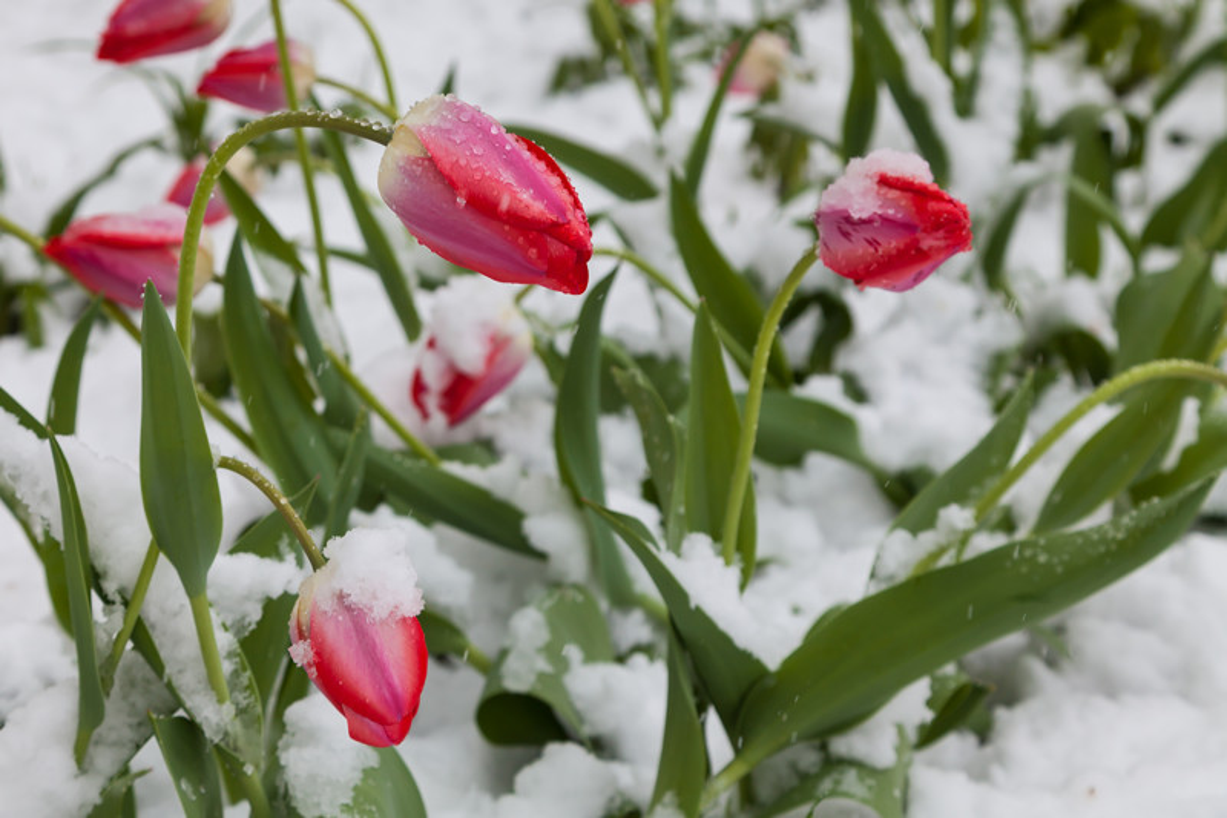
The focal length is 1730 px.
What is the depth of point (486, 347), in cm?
66.5
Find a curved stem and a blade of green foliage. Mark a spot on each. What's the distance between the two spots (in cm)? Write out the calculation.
Curved stem: pixel (755, 405), depth ~ 53.5 cm
Blade of green foliage: pixel (947, 620), depth ~ 53.3 cm
Offset in the image plane ~ 8.8 cm
Depth offset = 53.5 - 53.3 = 0.2 cm
Distance = sqrt(offset in the image plane**2 + depth offset**2) = sqrt(8.8**2 + 0.2**2) = 8.8 cm
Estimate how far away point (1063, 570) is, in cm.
53.2
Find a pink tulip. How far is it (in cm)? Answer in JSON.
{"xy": [485, 197], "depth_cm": 42.8}
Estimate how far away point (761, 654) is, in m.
0.559
